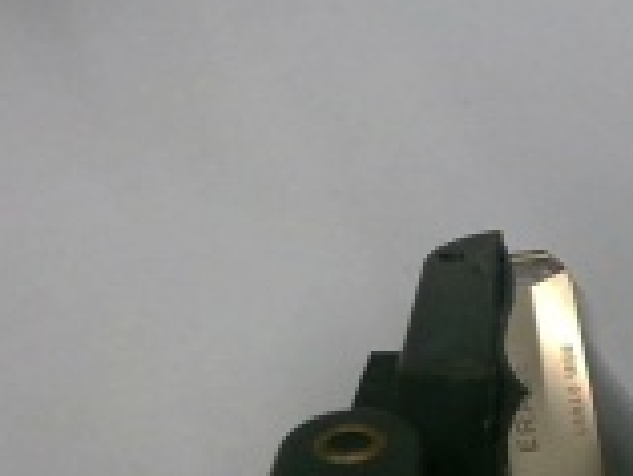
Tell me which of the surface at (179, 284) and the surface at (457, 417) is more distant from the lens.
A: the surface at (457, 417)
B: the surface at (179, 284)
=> B
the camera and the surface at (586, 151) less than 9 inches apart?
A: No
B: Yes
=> B
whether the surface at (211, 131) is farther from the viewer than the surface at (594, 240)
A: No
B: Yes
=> B
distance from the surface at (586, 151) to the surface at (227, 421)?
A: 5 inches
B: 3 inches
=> B
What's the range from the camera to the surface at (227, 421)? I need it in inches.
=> 5 inches
